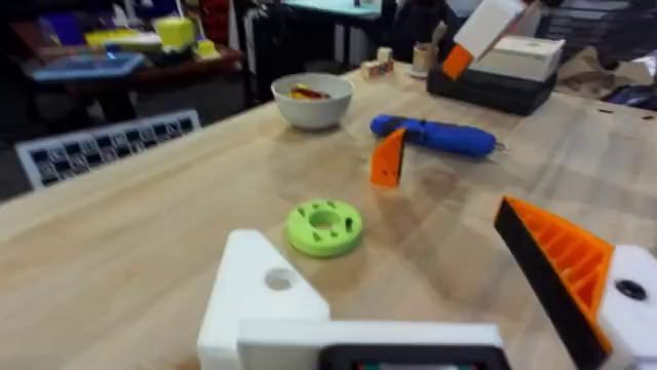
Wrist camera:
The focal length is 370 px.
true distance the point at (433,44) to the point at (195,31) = 1.13 metres
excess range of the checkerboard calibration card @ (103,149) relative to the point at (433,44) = 0.39 metres
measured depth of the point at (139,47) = 1.46 metres
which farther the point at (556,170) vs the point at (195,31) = the point at (195,31)
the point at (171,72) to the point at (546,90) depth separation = 0.65 metres
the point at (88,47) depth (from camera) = 1.54 metres
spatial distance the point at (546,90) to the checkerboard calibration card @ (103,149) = 1.38 metres
